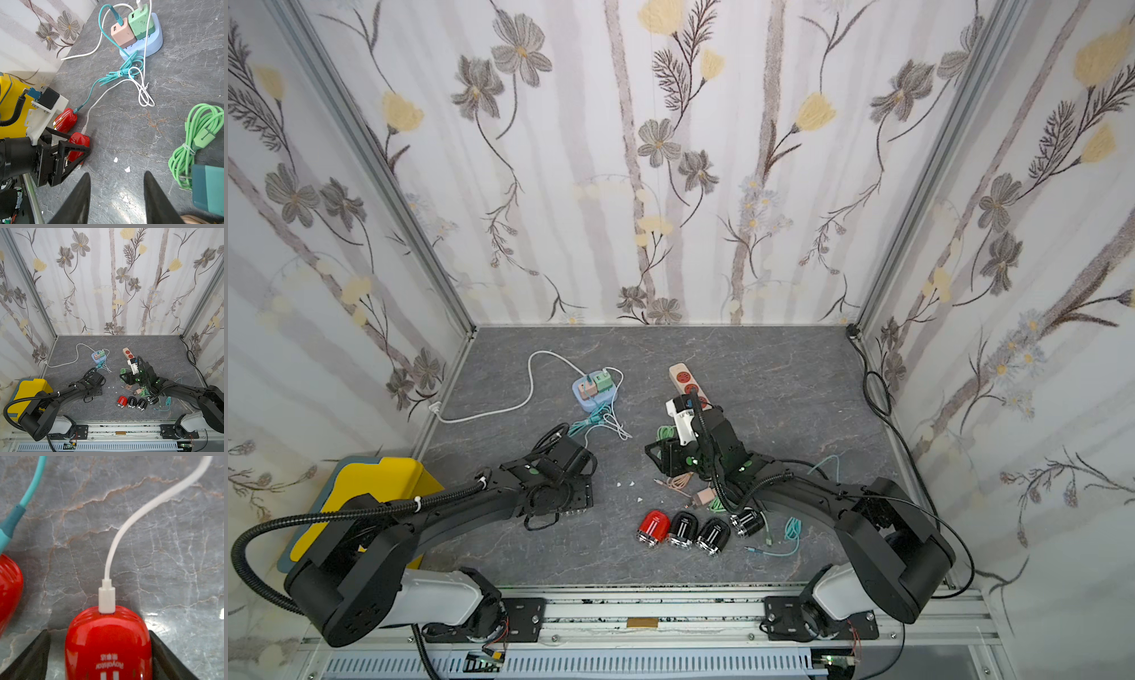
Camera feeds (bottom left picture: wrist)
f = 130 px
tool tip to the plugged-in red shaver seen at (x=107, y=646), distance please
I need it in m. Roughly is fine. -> Approx. 0.03m
